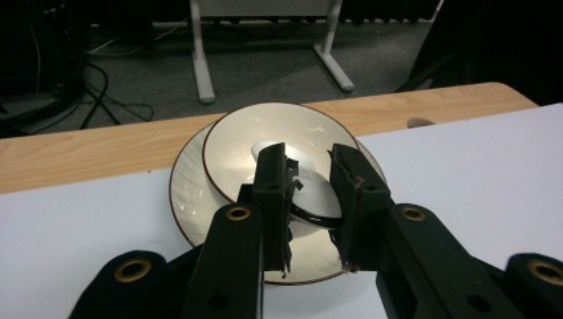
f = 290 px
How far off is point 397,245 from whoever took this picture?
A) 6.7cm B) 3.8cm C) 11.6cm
A) 6.7cm
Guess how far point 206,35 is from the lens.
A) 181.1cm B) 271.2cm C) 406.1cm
A) 181.1cm
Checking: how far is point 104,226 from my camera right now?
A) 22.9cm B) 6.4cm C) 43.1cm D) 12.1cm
A) 22.9cm
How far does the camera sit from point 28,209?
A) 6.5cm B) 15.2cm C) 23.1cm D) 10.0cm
C) 23.1cm
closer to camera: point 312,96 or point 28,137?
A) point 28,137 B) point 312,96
A) point 28,137
